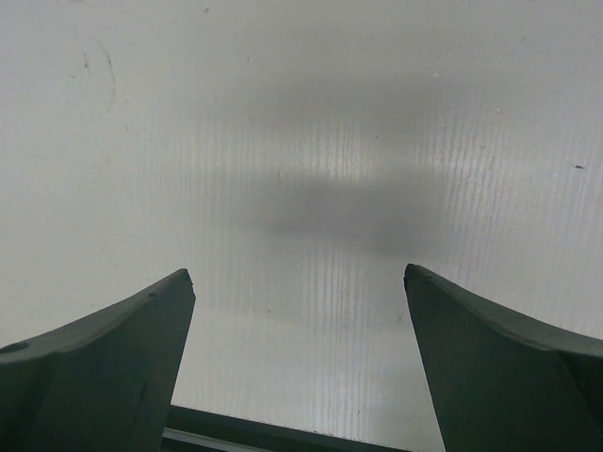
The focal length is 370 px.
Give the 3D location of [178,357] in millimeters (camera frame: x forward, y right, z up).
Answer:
(131, -44, -46)

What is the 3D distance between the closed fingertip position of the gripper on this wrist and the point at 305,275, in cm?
7.6

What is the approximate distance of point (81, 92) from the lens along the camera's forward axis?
9.29 inches

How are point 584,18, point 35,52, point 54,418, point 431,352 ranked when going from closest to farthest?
point 54,418 < point 431,352 < point 584,18 < point 35,52

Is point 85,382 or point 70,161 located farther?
point 70,161

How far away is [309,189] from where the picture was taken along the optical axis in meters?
0.213

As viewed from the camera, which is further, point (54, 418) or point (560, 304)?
point (560, 304)

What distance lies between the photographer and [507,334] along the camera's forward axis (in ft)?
0.258

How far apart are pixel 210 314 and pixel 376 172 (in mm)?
140

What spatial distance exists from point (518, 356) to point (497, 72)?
158 mm

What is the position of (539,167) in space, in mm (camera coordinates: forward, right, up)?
(184, 119, 31)

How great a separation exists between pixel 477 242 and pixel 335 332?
97 mm

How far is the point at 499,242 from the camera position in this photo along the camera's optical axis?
19.5 centimetres

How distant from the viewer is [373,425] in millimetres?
234

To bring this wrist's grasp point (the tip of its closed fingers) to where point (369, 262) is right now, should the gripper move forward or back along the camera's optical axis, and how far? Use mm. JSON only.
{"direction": "forward", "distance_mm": 64}

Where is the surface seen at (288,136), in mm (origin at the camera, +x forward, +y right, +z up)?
(210, -7, 53)

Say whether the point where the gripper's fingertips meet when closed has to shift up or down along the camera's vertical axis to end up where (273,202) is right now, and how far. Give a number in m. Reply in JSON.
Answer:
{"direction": "up", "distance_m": 0.033}

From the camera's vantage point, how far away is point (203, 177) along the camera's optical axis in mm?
227

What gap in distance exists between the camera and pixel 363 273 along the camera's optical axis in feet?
0.708

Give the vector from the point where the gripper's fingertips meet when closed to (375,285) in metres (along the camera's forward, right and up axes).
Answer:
(0.066, 0.044, -0.015)

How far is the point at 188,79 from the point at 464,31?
0.499 feet

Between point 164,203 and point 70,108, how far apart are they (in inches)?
3.49

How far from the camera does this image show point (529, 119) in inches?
7.14

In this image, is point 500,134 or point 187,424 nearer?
point 500,134

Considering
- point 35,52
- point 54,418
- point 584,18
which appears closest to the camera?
point 54,418

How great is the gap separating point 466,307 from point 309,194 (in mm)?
129

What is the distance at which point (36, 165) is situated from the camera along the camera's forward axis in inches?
9.97
